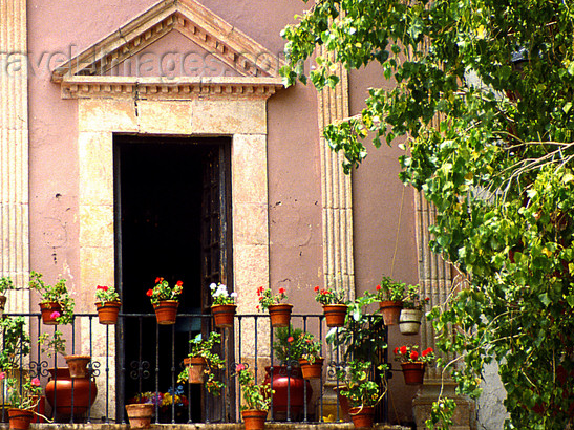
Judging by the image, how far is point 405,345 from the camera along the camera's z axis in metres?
18.8

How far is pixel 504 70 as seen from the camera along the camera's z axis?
13686 millimetres

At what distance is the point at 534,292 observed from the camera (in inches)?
544

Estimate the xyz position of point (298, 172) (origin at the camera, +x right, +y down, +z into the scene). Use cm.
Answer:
(10, -35, 1930)

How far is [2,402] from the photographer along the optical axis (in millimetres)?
16915

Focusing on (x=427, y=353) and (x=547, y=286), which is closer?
(x=547, y=286)

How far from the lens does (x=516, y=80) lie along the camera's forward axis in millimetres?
14138

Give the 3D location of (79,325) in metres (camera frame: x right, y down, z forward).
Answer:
(-1.61, 0.86, 18.18)

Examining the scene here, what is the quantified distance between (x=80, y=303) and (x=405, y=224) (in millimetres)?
2871

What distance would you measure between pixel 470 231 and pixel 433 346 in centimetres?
575

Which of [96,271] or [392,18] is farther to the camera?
[96,271]

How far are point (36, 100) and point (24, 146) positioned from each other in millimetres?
469

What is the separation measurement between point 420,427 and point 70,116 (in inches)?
147

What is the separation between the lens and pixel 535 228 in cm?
1252

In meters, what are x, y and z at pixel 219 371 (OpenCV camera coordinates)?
(-0.54, 1.26, 18.79)

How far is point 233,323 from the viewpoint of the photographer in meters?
17.9

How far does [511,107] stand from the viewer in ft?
48.1

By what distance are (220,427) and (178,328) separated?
323 inches

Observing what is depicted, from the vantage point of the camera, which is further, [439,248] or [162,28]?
[162,28]

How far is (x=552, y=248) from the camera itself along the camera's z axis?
12.9 m

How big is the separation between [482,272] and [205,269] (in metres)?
6.91
